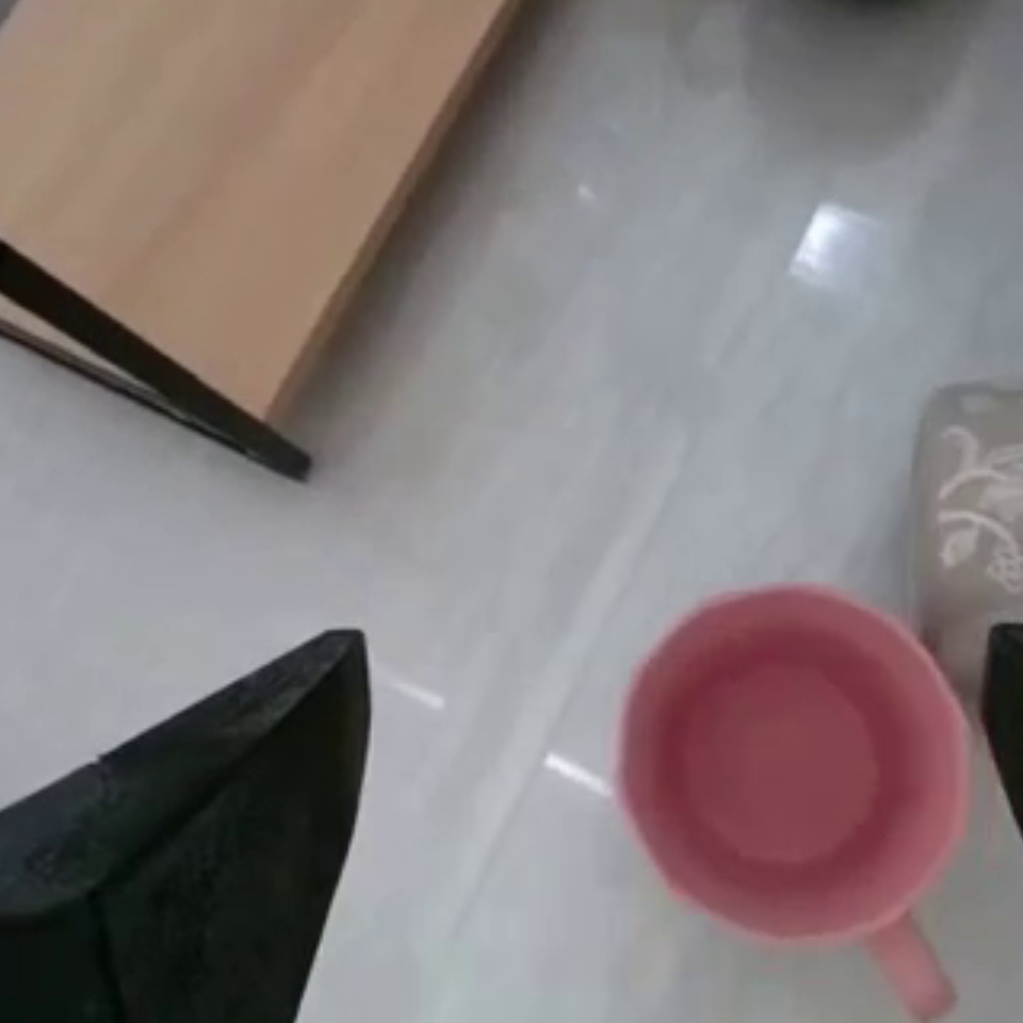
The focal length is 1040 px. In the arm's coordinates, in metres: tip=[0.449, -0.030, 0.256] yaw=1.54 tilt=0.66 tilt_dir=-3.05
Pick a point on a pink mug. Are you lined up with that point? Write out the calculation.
Pink mug: pixel (791, 762)
Where the gripper would land if lowered vertically: (690, 778)
Gap right in the image ≈ 0.030 m
Gap up in the image ≈ 0.005 m
Image right, in the arm's axes = (cos(yaw), sin(yaw)) = (cos(1.54), sin(1.54)) = (0.031, 1.000)
Image up, in the arm's axes = (-sin(yaw), cos(yaw)) = (-1.000, 0.031)
Move = gap right × image right + gap up × image up = 0.030 × (0.031, 1.000) + 0.005 × (-1.000, 0.031) = (-0.004, 0.030) m
Target = tip + move = (0.449, -0.030) + (-0.004, 0.030) = (0.445, 0.000) m
Length of the move = √((-0.004)² + 0.030²) = 0.030 m
Lined up (within 0.02 m)? 0.030 ≥ 0.02, so no
